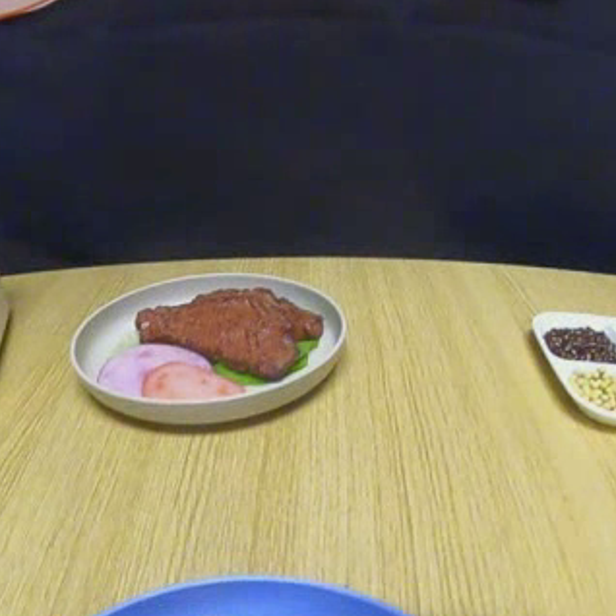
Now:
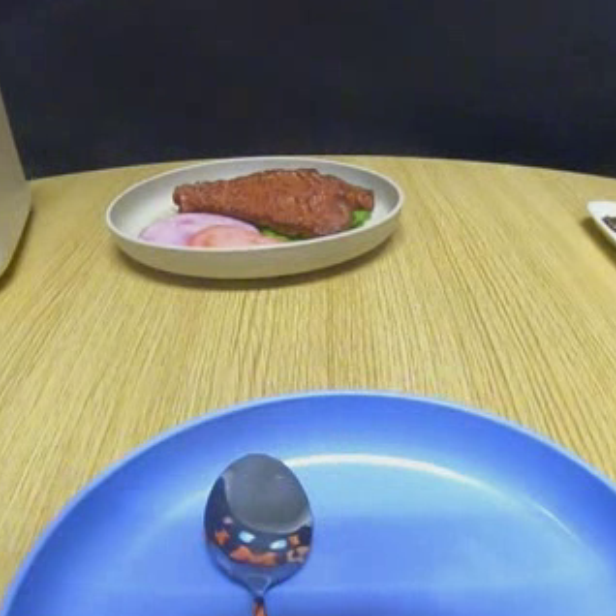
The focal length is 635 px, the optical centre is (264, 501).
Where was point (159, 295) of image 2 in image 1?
[116, 437]
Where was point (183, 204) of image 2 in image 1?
[143, 331]
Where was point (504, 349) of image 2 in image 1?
[417, 500]
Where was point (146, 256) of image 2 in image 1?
[104, 399]
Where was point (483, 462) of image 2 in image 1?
out of view
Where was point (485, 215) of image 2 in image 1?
[431, 334]
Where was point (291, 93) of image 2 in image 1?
[261, 190]
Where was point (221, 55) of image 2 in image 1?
[194, 149]
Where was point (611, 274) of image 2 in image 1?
[542, 402]
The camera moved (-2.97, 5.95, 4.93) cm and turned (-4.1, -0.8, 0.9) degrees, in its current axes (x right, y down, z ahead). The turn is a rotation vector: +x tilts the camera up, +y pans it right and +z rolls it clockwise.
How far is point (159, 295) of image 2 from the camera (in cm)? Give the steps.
Match in image 1: (116, 437)
Lens distortion: too large to triangulate
Depth ≈ 34.4 cm
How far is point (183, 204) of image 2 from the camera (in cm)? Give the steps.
Match in image 1: (143, 331)
Lens distortion: too large to triangulate
Depth ≈ 39.5 cm
